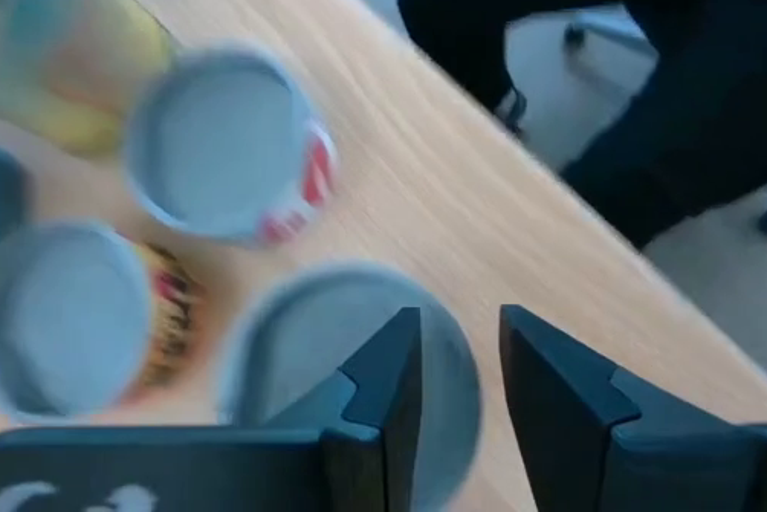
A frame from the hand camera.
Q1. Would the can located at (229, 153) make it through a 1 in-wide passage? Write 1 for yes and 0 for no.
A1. 0

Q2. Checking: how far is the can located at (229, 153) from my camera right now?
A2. roughly 6.5 in

